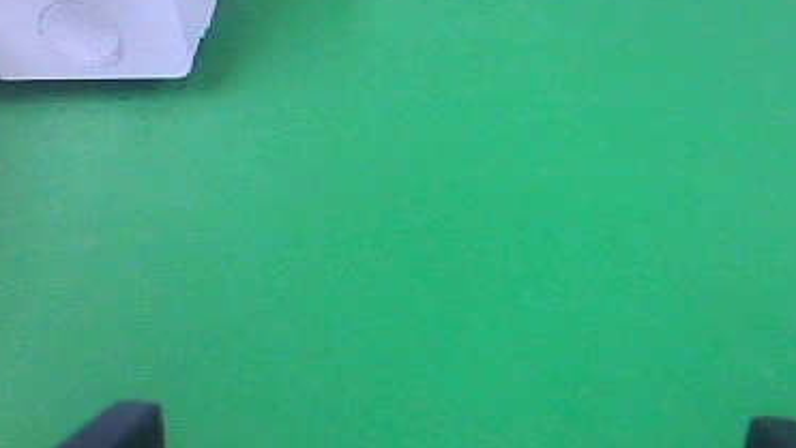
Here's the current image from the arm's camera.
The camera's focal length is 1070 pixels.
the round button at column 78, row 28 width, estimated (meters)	0.035
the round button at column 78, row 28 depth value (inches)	19.4
